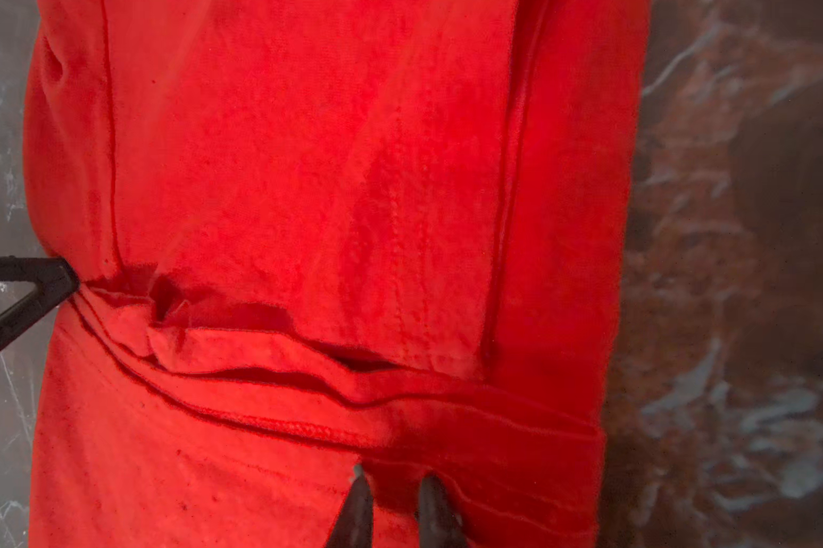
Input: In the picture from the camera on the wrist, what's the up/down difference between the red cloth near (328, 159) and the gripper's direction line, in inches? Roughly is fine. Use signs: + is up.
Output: 3
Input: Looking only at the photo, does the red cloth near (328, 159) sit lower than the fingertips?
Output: no
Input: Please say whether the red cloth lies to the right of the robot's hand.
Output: no
